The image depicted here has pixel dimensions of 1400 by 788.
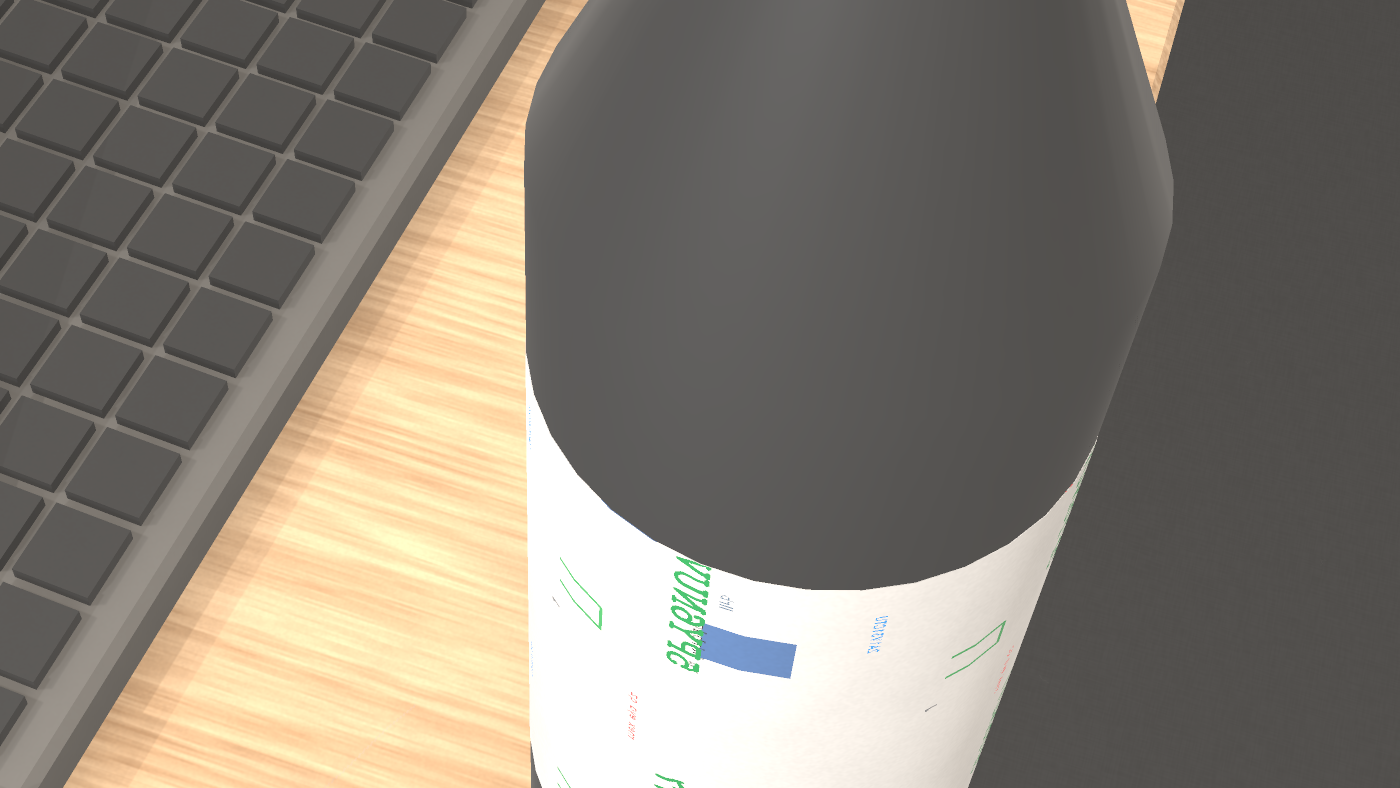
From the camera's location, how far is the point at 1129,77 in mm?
233

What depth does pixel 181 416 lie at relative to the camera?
430mm

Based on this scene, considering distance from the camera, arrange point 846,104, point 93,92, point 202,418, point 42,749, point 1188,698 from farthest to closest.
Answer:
point 1188,698 → point 93,92 → point 202,418 → point 42,749 → point 846,104

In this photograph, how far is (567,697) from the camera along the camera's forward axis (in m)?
0.32

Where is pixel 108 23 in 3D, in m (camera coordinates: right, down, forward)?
(-0.134, -0.084, 0.494)

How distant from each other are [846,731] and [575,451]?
0.194ft

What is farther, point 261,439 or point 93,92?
point 93,92

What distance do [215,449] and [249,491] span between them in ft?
0.05

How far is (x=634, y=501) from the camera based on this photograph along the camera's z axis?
10.30 inches

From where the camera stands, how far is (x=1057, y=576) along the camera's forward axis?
48.48 inches

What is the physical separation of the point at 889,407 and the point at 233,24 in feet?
0.98

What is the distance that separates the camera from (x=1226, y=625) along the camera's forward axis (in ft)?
4.00

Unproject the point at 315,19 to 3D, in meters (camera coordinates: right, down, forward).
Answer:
(-0.087, -0.085, 0.496)

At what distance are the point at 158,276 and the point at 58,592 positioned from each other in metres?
0.07

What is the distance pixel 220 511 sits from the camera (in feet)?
1.41

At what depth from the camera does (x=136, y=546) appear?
0.42 metres

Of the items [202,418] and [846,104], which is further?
[202,418]

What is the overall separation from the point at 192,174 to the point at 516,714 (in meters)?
0.14

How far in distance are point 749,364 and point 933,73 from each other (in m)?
0.04

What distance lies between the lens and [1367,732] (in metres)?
1.19

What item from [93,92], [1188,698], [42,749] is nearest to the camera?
[42,749]

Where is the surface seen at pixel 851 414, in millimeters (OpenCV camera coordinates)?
(16, 2, 232)

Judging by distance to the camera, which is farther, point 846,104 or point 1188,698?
point 1188,698
